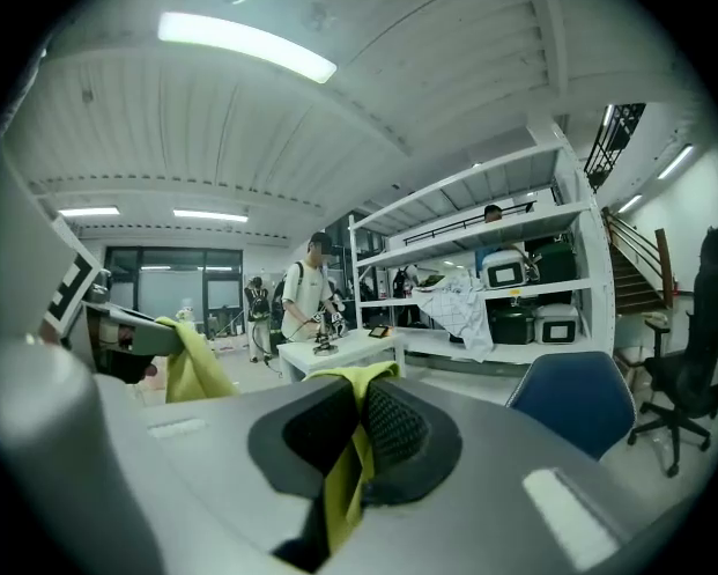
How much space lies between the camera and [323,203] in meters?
2.998

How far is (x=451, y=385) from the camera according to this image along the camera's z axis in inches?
53.28

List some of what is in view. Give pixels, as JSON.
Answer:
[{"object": "cloth", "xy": [352, 455]}]

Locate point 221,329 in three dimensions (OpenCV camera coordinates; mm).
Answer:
(-3247, 984, 3460)

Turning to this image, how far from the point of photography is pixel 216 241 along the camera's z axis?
3.493 meters

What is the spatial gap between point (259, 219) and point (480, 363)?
14.297ft

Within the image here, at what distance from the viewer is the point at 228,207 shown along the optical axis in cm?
258.6

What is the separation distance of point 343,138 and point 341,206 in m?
1.202

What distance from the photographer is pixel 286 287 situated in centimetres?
128.5

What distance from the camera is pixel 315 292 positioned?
4.771 feet

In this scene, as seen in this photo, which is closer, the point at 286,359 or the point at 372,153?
the point at 286,359

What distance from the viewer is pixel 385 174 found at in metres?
2.070

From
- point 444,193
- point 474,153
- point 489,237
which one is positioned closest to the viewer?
point 489,237

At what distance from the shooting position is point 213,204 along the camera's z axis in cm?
236.1

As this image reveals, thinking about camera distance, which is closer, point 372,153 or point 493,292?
point 493,292

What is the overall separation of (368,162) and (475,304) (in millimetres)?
2194

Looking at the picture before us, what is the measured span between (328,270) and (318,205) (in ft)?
9.503

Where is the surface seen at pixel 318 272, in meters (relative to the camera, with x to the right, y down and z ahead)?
(-0.350, -0.130, 1.485)
